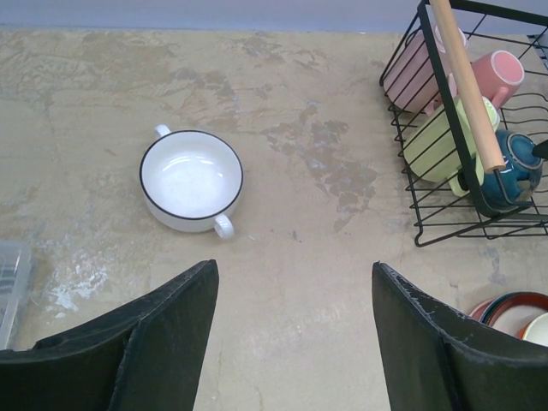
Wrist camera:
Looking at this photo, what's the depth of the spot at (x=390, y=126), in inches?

22.0in

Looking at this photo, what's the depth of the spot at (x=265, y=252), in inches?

17.5in

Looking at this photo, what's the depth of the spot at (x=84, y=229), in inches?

16.4in

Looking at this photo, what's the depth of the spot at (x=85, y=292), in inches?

15.5in

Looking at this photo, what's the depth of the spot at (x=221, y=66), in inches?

21.2in

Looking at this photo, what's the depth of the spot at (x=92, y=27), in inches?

20.5in

